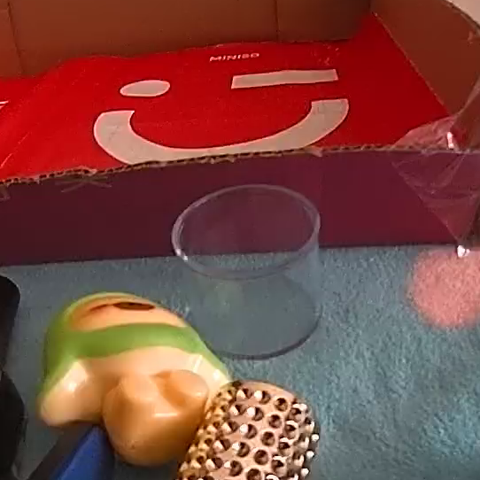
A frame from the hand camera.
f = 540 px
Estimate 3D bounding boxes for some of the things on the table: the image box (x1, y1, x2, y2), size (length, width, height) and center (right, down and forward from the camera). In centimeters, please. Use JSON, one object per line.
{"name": "yellow green toy figurine", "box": [38, 292, 230, 466], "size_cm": [4.3, 3.2, 3.0], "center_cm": [-2.6, 3.6, 12.3]}

